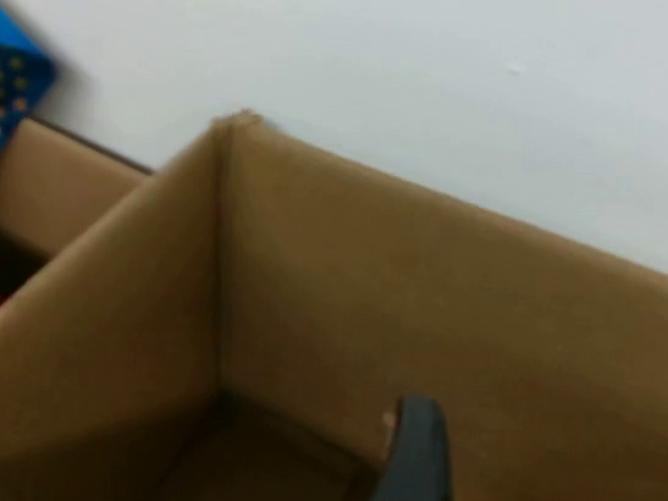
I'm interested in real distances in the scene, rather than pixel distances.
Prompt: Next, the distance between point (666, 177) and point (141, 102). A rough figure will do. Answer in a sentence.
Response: That's roughly 20 centimeters.

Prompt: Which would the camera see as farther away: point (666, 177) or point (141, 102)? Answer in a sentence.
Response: Point (141, 102) is the farther one.

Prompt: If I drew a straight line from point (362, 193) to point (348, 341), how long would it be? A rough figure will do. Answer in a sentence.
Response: I get 7 centimeters.

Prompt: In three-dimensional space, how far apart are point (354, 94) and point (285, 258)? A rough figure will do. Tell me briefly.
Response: Estimated: 8 centimeters.

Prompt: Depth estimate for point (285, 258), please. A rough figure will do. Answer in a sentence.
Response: I'd estimate 30 centimeters.

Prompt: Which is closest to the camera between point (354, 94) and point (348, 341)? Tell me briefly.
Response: Looks like point (354, 94).

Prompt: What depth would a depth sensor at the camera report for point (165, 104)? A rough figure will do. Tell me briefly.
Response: 30 centimeters.

